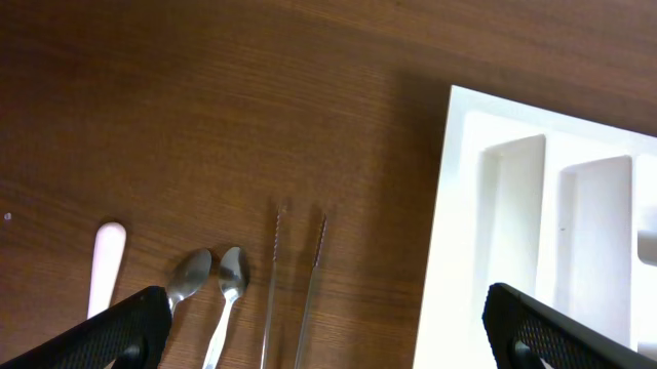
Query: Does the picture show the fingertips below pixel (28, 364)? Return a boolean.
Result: false
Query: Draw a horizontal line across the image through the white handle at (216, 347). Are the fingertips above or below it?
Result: above
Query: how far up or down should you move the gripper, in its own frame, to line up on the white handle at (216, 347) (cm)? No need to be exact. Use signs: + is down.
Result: 16
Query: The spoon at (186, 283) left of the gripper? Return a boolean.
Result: true
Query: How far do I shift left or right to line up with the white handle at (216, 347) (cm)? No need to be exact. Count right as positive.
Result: -9
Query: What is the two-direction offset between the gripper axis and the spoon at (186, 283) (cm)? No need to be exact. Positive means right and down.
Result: (-11, 11)
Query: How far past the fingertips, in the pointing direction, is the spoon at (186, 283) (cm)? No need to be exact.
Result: 13
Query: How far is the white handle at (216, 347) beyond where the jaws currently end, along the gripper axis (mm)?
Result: 111
